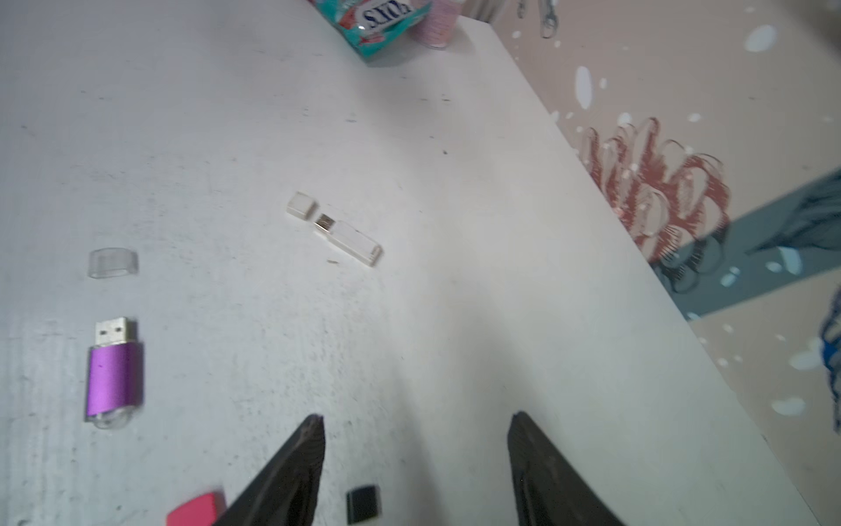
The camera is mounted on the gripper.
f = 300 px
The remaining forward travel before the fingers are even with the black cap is 1.2 in.
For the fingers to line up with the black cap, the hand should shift 1.3 in left.
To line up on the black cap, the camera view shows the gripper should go down.
